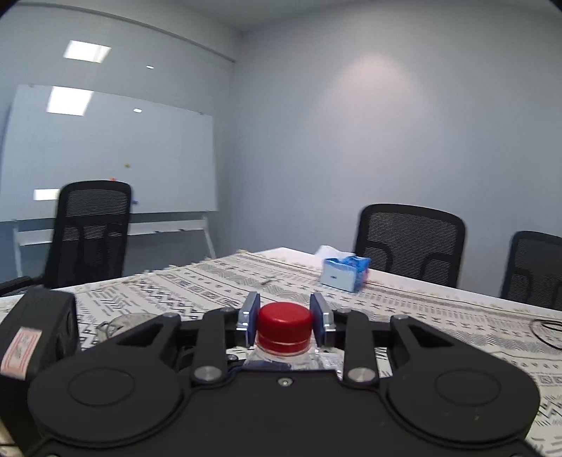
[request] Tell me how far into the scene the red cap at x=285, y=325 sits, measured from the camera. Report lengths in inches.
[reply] 4.6in.
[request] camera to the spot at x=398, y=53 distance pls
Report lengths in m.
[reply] 1.424m.
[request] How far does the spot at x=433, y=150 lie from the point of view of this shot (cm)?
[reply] 138.8cm.
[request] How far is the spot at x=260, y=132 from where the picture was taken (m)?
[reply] 2.120m.
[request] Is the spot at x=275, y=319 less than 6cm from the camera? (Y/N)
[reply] N.
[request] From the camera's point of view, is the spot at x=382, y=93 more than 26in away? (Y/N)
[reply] Y.
